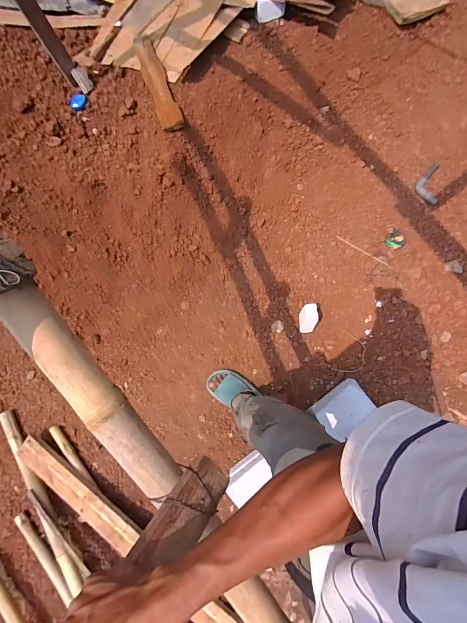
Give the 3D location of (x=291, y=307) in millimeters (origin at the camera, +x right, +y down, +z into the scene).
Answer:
(243, -17, 1350)

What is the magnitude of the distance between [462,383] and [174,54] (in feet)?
5.968

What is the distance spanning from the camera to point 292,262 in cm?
139.4

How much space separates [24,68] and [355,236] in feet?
5.366

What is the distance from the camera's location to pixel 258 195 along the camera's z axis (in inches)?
56.10

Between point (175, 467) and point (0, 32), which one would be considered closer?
point (175, 467)

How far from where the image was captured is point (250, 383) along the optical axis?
1299mm

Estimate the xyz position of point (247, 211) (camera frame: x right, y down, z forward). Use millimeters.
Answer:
(60, -434, 1412)

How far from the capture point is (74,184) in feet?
4.482

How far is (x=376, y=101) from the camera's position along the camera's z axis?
1429 millimetres

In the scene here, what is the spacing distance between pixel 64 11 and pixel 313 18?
1183mm

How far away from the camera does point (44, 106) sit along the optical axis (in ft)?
4.695

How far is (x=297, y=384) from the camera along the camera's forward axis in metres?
1.305

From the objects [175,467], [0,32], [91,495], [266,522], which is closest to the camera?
[266,522]

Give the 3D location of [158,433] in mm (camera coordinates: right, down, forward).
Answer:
(-327, 533, 1421)

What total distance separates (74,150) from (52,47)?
0.361 metres

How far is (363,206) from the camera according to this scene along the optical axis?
4.561 feet

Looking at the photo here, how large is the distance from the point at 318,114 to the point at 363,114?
0.201 meters

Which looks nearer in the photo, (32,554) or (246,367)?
(246,367)

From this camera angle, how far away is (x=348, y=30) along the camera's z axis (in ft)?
4.626

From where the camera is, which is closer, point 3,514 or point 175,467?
point 175,467

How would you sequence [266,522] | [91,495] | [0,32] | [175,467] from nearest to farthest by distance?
[266,522]
[175,467]
[91,495]
[0,32]

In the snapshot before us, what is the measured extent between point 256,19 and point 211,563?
185.0 centimetres
